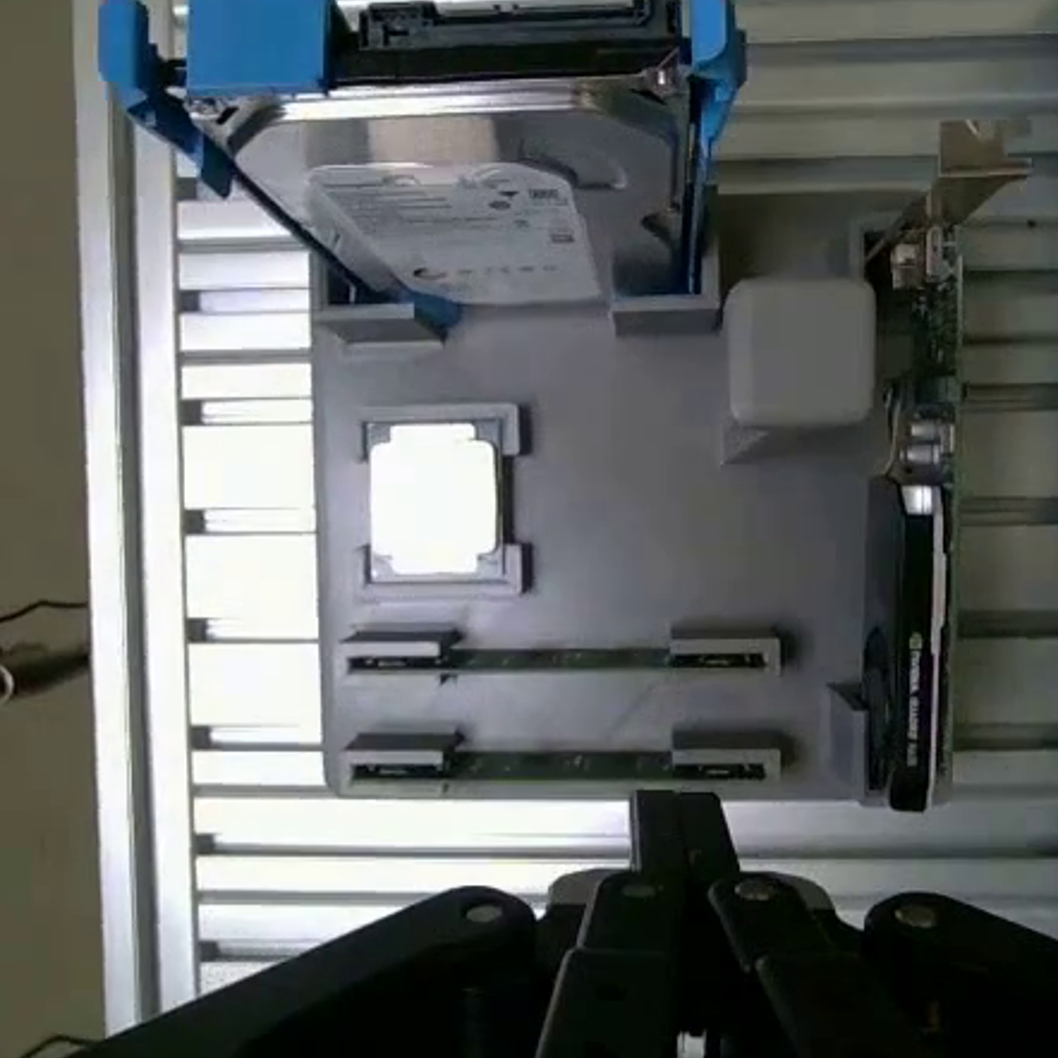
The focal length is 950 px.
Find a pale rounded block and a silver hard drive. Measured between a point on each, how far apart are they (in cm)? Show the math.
Pale rounded block: pixel (803, 353), depth ≈ 18.3 cm
Silver hard drive: pixel (451, 219), depth ≈ 23.5 cm
Difference across the image ≈ 8.9 cm
Depth difference = 23.5 - 18.3 = 5.2 cm
Straight-line distance = √(difference across the image² + depth difference²) = √(8.9² + 5.2²) = 10.3 cm
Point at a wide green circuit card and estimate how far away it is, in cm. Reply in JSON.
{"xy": [917, 568], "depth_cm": 24.8}
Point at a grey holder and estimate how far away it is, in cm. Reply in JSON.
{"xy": [606, 568], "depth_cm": 32.6}
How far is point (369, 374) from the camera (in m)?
0.329
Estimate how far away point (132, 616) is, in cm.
34.7
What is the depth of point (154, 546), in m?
0.344
